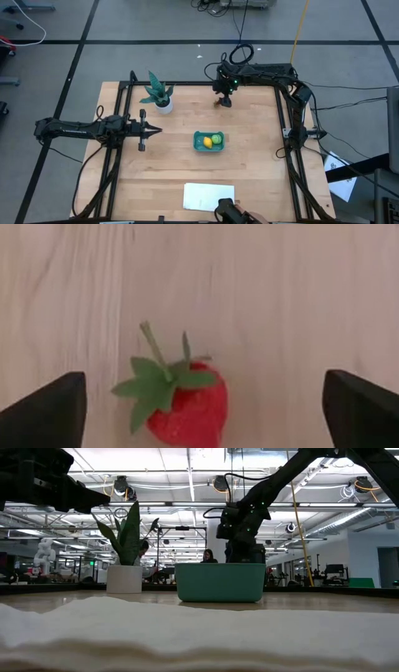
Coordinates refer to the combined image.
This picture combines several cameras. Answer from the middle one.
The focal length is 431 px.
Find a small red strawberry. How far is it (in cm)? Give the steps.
Pixel: (187, 410)
Endpoints: (135, 375), (227, 405)
Apparent size = sqrt((227 - 135)^2 + (405 - 375)^2) = 97 px
Real size: about 3.4 cm
Depth = focal length * real size / apparent size = 431 * 3.4 / 97 = 15.1 cm
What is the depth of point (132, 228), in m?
0.184
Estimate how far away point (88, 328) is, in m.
0.179
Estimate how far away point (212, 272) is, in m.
0.178
